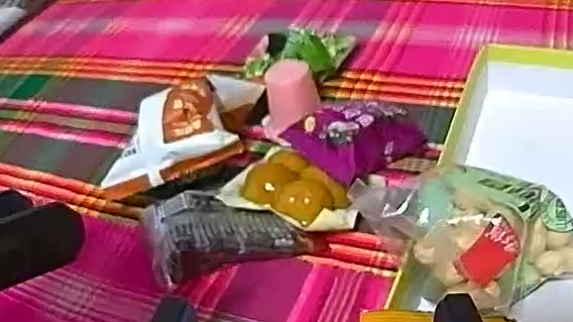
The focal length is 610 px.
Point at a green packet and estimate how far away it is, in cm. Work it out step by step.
Position in the image: (322, 53)
Endpoints: (254, 52), (350, 55)
Span in pixels = √((350 − 254)² + (55 − 52)²) = 96 px
Actual span ≈ 6.6 cm
Depth = focal length × actual span ÷ span in pixels = 610 × 6.6 ÷ 96 = 41.9 cm
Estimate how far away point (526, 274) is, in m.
0.25
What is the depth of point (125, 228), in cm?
33.8
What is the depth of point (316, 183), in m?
0.31
